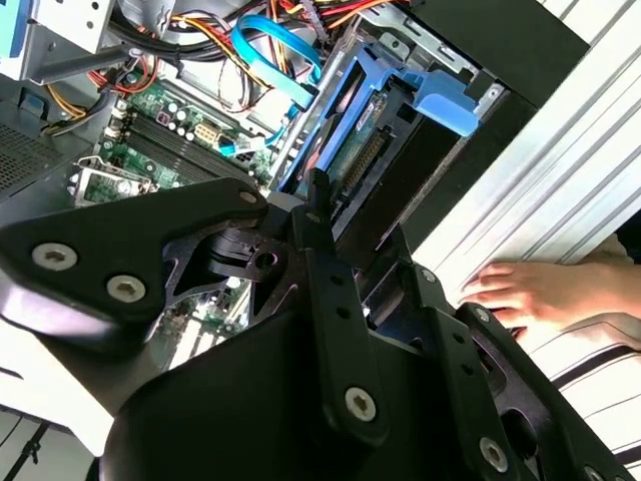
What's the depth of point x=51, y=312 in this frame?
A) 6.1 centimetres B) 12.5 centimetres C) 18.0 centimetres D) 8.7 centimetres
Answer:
A) 6.1 centimetres
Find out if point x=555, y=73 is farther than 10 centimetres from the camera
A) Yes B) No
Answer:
A) Yes
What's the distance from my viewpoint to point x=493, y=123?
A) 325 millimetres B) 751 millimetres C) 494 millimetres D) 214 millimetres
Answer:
D) 214 millimetres
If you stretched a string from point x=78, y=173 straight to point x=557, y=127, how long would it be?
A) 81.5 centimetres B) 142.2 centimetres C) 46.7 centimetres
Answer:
C) 46.7 centimetres
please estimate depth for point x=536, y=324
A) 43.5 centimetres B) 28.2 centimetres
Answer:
A) 43.5 centimetres
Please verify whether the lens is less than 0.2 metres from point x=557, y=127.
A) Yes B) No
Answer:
B) No
